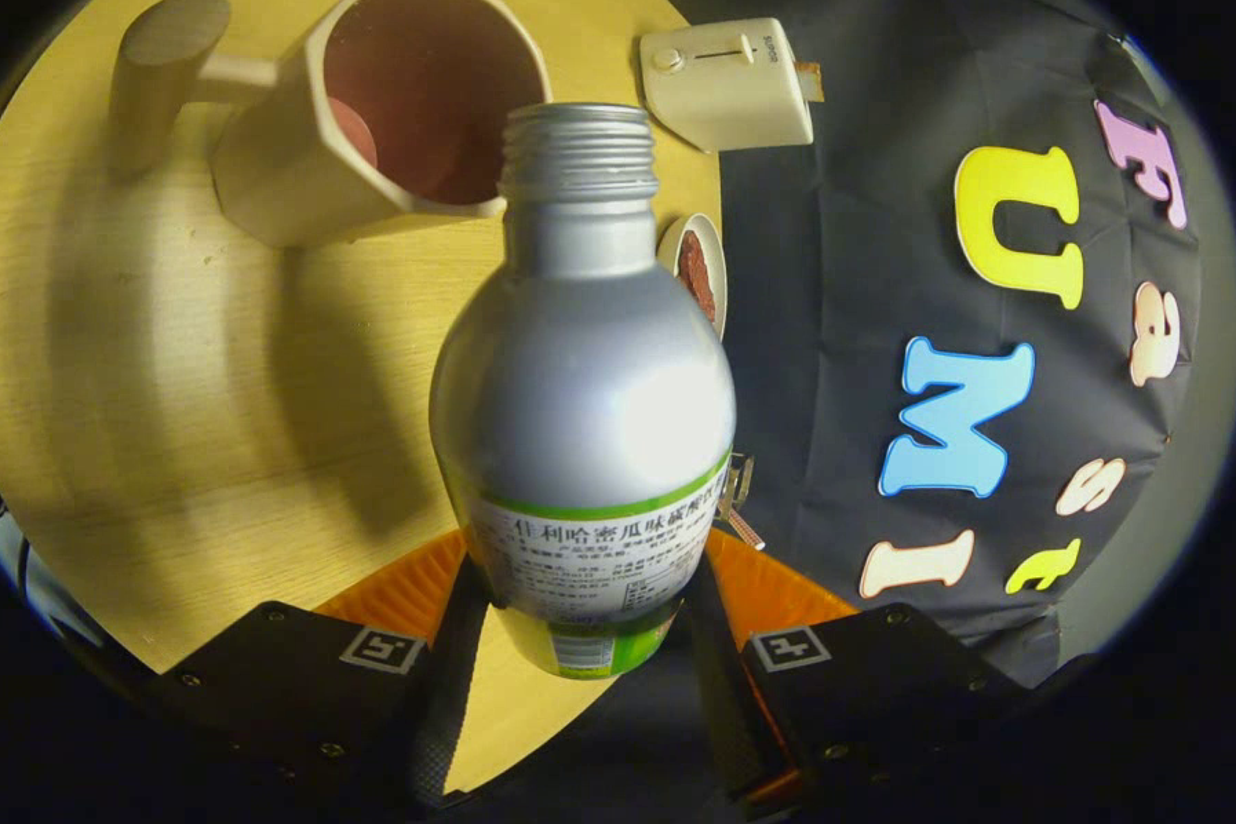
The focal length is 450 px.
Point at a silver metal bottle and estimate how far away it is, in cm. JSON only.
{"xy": [584, 390], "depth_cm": 7.2}
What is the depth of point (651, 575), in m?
0.09
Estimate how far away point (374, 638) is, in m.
0.07
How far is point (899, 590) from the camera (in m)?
0.64
